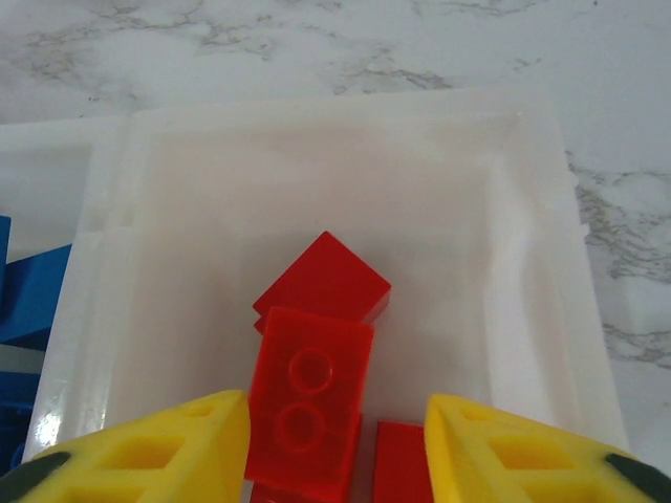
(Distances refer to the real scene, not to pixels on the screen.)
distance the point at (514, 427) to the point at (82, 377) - 0.093 m
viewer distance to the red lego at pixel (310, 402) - 0.110 m
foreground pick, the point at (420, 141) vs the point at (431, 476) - The point at (431, 476)
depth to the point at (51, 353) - 0.099 m
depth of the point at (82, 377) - 0.095 m
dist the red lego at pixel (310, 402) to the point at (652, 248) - 0.159 m
